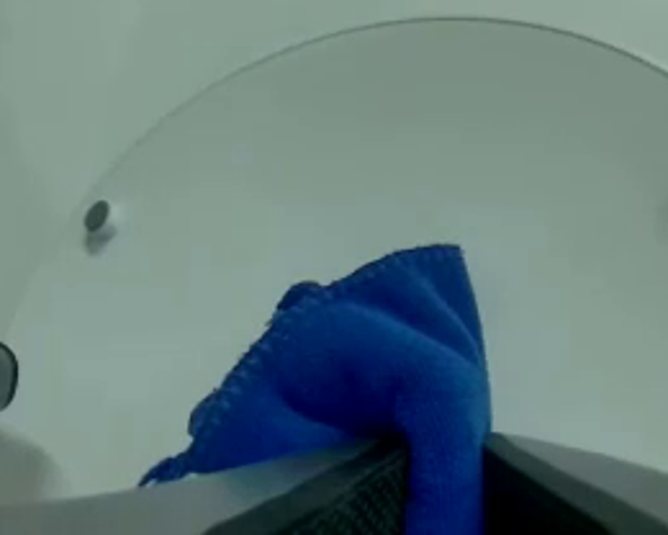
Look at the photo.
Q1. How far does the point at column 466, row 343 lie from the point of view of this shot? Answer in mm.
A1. about 108 mm

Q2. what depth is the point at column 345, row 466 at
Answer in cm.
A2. about 8.8 cm

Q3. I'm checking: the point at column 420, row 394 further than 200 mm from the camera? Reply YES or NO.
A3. NO

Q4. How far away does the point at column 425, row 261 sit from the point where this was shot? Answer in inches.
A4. about 4.7 in

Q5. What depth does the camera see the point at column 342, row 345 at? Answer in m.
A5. about 0.113 m

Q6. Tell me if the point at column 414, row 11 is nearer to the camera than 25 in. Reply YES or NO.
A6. YES

